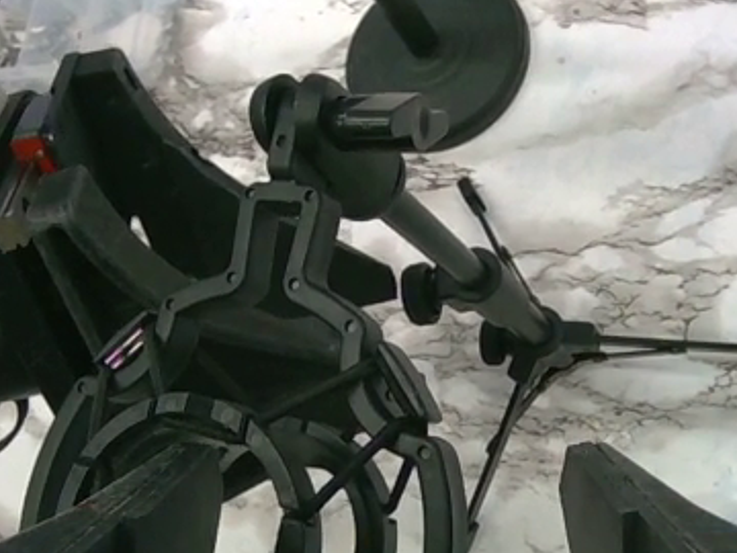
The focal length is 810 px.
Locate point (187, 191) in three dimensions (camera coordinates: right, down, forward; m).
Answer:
(-0.058, -0.027, 0.265)

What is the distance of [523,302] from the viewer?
291 millimetres

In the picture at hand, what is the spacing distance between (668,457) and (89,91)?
29.0 centimetres

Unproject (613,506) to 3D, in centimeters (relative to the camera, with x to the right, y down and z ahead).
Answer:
(3.4, 3.2, 10.7)

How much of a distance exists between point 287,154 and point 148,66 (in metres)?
0.450

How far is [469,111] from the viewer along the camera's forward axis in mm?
450

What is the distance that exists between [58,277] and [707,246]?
31.1 cm

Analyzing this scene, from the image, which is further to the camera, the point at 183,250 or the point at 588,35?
the point at 588,35

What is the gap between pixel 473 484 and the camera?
0.404 m

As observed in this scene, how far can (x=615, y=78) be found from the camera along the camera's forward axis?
43.3 cm

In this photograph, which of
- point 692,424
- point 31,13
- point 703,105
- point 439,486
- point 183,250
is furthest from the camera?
point 31,13

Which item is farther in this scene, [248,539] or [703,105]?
[248,539]

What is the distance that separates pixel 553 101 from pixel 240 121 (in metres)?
0.204

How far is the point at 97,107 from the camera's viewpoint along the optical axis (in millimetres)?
251

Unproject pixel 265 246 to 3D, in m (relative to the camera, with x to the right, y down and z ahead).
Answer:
(-0.020, -0.006, 0.161)

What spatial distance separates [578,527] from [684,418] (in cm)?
26.6

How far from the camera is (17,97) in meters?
0.233

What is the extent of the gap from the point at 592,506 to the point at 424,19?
1.203 feet

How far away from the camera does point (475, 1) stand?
465mm

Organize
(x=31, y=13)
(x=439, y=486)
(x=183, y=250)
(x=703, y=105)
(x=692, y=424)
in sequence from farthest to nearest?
1. (x=31, y=13)
2. (x=703, y=105)
3. (x=692, y=424)
4. (x=183, y=250)
5. (x=439, y=486)

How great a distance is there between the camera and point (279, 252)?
0.169m

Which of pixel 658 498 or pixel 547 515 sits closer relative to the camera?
pixel 658 498

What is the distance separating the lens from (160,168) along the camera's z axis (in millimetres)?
261
